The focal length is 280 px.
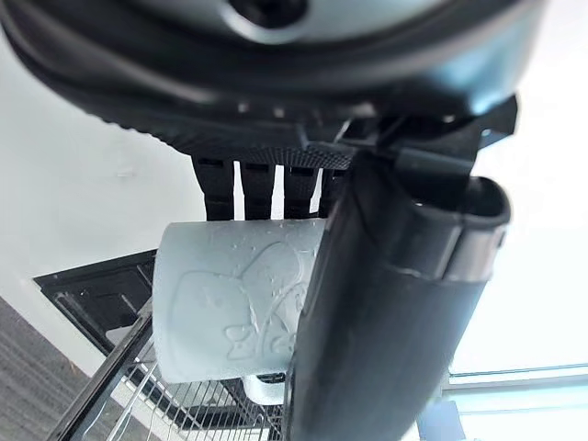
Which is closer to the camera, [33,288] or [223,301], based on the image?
[223,301]

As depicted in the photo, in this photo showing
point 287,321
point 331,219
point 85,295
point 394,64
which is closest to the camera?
point 394,64

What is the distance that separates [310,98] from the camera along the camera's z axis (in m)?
0.046

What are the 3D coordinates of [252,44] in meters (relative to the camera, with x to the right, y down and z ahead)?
(-0.008, -0.028, 0.042)

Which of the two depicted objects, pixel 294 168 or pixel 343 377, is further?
pixel 294 168

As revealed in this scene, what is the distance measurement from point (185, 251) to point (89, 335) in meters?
0.783

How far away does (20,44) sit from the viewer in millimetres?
42

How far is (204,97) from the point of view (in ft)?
0.152

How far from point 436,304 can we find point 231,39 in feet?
0.180

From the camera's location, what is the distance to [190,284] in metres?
0.095

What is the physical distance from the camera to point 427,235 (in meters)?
0.045

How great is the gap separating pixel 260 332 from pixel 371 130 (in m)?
0.072

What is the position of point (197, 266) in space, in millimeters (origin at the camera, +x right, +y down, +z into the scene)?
(-38, 12, 98)

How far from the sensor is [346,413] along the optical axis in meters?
0.064

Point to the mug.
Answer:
(233, 299)

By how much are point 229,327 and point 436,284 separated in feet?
0.229

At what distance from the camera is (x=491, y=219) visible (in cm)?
4.5

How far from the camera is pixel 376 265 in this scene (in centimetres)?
4.9
